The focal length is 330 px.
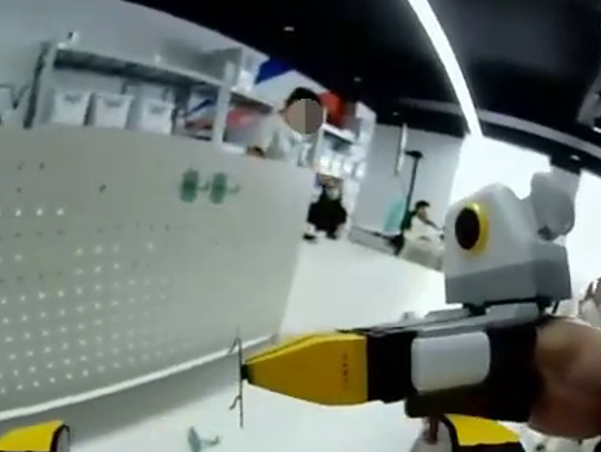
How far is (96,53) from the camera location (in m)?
1.69

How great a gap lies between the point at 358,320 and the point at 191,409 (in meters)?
0.60

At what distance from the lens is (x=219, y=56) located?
2.86 meters

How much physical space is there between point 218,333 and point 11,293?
368 mm

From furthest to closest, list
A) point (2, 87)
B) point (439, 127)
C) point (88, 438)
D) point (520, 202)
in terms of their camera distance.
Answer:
1. point (439, 127)
2. point (2, 87)
3. point (88, 438)
4. point (520, 202)

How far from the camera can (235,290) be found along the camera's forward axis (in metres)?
0.56

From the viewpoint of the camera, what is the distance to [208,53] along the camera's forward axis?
116.82 inches

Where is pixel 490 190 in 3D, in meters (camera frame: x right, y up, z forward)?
(0.101, 0.022, 0.152)

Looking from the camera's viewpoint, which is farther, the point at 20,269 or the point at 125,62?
the point at 125,62

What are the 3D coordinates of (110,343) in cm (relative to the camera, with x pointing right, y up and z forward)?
(-26.2, -15.9, 37.8)

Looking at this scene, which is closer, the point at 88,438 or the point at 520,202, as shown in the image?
the point at 520,202

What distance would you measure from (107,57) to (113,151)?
217.7 cm

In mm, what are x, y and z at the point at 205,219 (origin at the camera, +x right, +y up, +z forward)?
(-139, 11, 472)

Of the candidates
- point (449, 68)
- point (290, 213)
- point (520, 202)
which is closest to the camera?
point (520, 202)

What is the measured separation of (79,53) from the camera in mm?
1614

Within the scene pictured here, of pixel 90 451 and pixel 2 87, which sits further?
pixel 2 87

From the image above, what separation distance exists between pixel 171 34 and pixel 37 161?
10.279ft

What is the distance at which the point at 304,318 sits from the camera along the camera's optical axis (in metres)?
0.84

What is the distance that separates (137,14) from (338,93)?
329.7 centimetres

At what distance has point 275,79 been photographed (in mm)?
3947

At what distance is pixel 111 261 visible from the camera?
36.1cm

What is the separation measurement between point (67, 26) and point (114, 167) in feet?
8.96

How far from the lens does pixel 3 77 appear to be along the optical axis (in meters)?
1.52
